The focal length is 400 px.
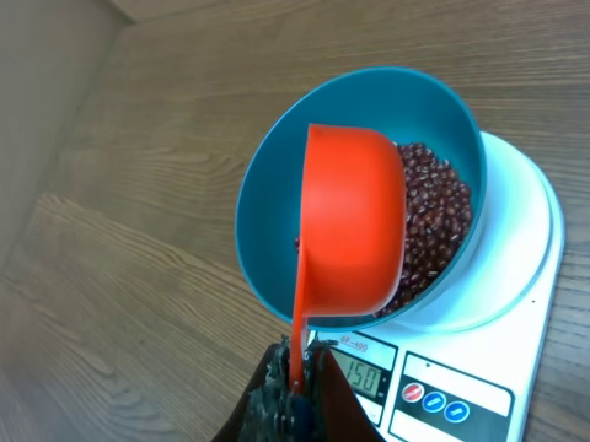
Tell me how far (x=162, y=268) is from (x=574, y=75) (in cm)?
44.9

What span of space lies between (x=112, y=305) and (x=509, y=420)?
469 millimetres

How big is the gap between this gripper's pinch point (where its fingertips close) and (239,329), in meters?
0.304

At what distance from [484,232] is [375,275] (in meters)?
0.170

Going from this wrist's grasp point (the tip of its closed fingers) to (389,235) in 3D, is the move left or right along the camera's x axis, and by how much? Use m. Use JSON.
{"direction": "right", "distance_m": 0.022}

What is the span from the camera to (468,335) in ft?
0.805

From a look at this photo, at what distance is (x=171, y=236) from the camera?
499mm

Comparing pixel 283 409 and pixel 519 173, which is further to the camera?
pixel 519 173

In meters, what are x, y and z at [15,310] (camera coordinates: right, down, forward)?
(-0.471, 0.151, 0.686)

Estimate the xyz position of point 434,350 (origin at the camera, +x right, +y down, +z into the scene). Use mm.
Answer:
(90, 84, 255)

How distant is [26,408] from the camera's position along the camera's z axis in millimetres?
561

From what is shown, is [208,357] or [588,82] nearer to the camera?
[588,82]

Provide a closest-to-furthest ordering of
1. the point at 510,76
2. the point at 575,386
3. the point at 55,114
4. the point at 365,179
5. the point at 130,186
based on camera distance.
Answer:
the point at 365,179 → the point at 575,386 → the point at 510,76 → the point at 130,186 → the point at 55,114

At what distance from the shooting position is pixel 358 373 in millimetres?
285

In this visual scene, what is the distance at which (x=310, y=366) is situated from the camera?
8.1 centimetres

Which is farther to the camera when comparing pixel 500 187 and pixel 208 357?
pixel 208 357

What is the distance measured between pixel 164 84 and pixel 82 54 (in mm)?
287

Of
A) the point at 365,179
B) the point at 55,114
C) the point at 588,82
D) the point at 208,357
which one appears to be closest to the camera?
the point at 365,179

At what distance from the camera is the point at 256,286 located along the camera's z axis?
25.3cm

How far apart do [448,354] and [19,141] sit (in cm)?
83.0

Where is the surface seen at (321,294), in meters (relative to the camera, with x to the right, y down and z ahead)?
(0.007, 0.020, 0.110)

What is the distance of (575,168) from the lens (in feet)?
0.854

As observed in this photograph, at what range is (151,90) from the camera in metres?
0.666

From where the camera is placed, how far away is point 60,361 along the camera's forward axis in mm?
551

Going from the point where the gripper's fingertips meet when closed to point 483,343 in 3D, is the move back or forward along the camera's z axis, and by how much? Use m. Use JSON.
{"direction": "forward", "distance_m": 0.145}

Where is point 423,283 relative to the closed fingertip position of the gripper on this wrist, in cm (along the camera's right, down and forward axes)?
(7.4, 0.3, 14.2)

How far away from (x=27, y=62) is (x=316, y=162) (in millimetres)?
843
